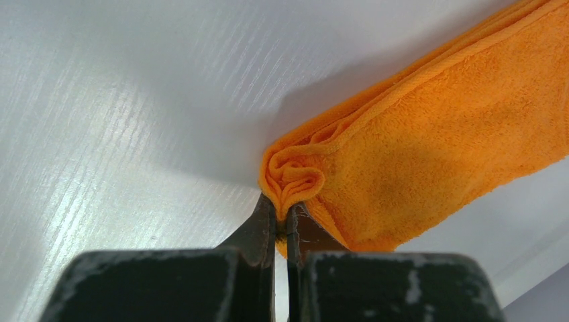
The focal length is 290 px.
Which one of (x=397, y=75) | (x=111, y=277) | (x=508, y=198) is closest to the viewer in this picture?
(x=111, y=277)

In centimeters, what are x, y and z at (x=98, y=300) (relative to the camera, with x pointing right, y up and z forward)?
(-2.0, -1.5, 3.1)

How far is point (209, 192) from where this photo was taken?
0.144 metres

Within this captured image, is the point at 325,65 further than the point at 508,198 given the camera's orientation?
No

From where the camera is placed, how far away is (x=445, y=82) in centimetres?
14.1

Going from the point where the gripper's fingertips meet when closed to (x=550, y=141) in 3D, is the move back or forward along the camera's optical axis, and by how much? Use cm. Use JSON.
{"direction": "forward", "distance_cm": 4.2}

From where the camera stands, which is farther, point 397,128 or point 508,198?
point 508,198

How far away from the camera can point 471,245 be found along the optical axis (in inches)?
12.48

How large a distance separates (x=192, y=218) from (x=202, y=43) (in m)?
0.088

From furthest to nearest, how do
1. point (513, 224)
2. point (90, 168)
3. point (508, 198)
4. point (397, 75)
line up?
point (513, 224) → point (508, 198) → point (397, 75) → point (90, 168)

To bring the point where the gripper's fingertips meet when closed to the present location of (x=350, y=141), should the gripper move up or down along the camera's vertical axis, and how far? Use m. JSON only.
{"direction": "up", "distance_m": 0.028}

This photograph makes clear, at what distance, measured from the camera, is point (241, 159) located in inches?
5.46

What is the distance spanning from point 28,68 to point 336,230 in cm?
15.4

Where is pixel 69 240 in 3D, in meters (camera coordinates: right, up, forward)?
(-0.099, -0.036, 0.131)

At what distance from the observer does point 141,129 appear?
113mm

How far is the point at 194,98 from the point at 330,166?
0.072m

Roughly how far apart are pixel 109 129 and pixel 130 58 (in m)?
0.029

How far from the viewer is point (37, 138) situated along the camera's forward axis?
3.98 inches

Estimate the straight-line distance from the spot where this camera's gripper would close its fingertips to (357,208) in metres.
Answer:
0.047

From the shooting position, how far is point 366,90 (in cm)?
13.7

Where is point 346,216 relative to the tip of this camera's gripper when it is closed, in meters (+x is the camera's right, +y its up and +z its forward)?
(0.037, -0.014, 0.018)

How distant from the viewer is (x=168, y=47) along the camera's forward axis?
0.325ft

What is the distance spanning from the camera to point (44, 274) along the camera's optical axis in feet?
0.451

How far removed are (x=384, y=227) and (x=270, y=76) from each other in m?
0.128

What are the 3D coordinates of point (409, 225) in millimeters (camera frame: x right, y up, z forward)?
(86, -44, 198)

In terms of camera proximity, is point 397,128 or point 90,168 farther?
point 397,128

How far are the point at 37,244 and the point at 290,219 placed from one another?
0.115m
